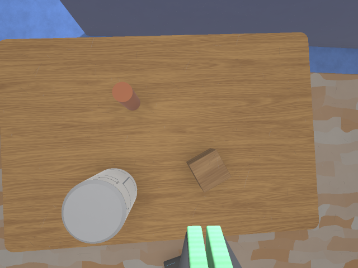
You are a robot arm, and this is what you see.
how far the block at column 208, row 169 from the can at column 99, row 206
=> Around 15.6 cm
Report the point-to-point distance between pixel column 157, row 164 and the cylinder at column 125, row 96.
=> Around 13.4 cm
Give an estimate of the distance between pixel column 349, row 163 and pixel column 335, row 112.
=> Around 9.2 cm
